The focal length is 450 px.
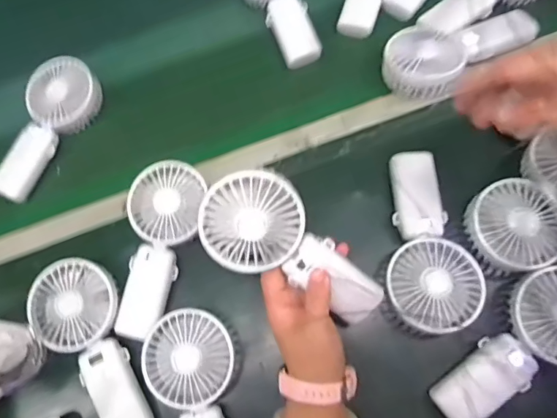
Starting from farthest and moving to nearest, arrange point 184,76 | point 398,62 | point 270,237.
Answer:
1. point 184,76
2. point 398,62
3. point 270,237

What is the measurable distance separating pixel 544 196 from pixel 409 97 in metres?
0.171

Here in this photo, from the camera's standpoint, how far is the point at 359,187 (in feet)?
1.657

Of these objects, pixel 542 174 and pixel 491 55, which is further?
pixel 491 55

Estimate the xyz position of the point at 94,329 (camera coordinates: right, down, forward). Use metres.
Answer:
(-0.187, 0.121, 0.445)

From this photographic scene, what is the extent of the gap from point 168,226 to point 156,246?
2.5 cm

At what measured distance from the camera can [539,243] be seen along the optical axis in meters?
0.443

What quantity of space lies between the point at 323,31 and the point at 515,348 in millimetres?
432

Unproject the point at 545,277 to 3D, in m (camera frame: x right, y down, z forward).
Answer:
(0.241, 0.061, 0.428)

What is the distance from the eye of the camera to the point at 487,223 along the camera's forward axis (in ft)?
1.470

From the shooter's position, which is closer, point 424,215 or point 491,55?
point 424,215

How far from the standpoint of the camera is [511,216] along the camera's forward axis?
1.471ft

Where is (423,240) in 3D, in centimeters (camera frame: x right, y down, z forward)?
(14.0, 3.0, 44.9)

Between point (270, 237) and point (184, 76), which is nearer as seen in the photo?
point (270, 237)

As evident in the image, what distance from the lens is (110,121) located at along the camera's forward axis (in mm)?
584

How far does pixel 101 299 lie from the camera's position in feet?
1.480

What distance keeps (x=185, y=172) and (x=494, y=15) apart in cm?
40.9

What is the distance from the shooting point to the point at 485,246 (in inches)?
17.56

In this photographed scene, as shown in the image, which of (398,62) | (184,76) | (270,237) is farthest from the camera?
(184,76)

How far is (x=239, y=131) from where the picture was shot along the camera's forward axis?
0.630 meters

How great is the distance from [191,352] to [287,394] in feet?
0.322

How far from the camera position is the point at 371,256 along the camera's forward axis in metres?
0.500

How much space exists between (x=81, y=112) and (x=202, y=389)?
0.356 meters
